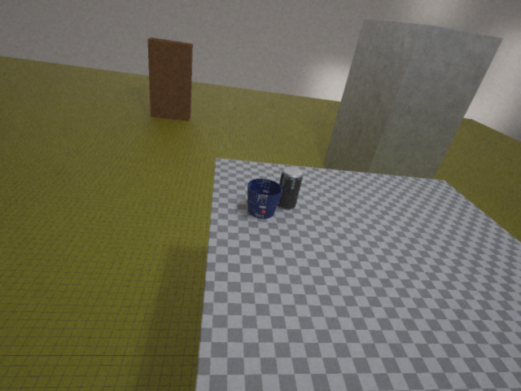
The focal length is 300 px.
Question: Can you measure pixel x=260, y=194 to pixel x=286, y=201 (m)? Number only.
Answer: 0.087

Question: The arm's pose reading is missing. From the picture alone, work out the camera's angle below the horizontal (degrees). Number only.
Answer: 31

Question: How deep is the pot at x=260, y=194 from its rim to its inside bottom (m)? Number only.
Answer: 0.083

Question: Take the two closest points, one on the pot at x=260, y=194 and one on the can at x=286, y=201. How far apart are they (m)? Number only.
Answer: 0.012

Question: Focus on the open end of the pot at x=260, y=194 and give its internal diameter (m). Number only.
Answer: 0.097

